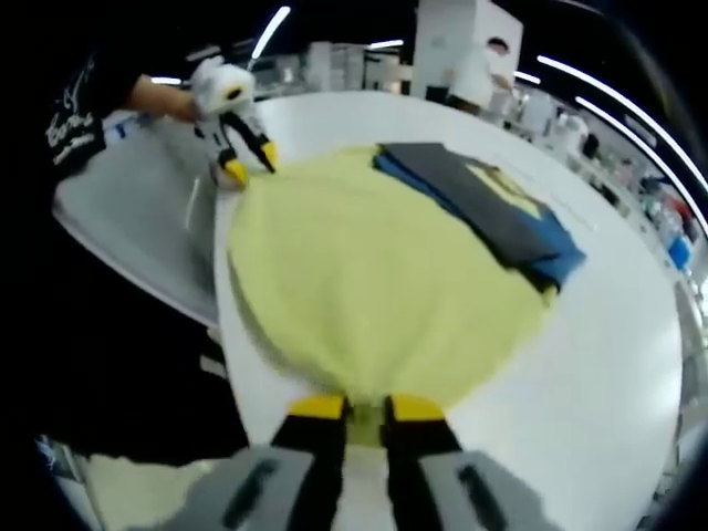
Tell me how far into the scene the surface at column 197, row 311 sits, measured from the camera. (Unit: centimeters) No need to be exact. 15 centimeters
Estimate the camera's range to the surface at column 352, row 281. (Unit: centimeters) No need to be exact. 17 centimeters
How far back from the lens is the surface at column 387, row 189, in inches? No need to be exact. 10 inches
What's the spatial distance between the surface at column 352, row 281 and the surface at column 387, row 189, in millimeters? 147 millimeters
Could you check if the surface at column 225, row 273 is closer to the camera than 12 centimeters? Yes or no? No
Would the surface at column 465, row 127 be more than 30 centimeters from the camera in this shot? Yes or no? Yes
